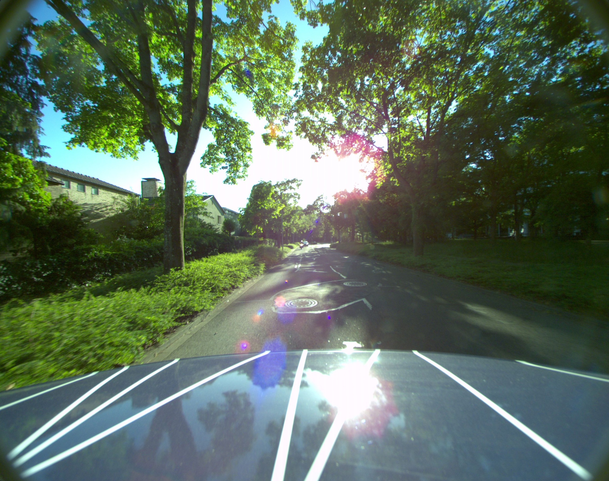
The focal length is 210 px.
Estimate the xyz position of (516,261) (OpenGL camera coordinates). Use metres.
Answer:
(11.08, -1.01, -11.26)

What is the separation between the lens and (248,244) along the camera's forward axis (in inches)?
1128

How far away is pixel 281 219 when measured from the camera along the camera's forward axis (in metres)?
29.6

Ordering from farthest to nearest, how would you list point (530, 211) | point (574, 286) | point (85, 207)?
point (530, 211), point (85, 207), point (574, 286)

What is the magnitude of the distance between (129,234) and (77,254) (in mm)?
12262

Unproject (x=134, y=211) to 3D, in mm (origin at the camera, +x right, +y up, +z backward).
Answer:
(-13604, 2516, -17033)

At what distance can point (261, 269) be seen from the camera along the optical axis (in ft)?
34.0

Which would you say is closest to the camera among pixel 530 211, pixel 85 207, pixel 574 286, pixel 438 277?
pixel 574 286

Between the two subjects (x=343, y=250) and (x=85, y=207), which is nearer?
(x=85, y=207)

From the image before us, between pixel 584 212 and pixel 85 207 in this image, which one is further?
pixel 85 207

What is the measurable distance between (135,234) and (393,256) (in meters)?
20.4

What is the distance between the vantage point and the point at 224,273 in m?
7.32

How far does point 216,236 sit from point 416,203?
1627 cm

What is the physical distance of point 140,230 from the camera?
17.6 metres

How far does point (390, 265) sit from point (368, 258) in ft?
17.2

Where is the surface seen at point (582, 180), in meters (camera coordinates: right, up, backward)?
(11.75, 2.66, -9.09)

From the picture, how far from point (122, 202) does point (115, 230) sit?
264 cm

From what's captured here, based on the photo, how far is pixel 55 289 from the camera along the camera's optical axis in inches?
254

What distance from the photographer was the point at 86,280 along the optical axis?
288 inches

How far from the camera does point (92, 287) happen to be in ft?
24.8

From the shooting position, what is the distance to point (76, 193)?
14.2 metres

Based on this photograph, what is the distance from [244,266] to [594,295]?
375 inches

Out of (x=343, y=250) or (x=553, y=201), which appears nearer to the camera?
(x=553, y=201)
